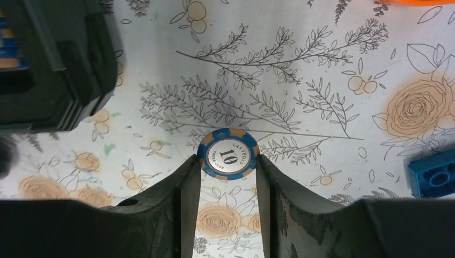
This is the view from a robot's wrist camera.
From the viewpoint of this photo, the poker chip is 6 inches away.
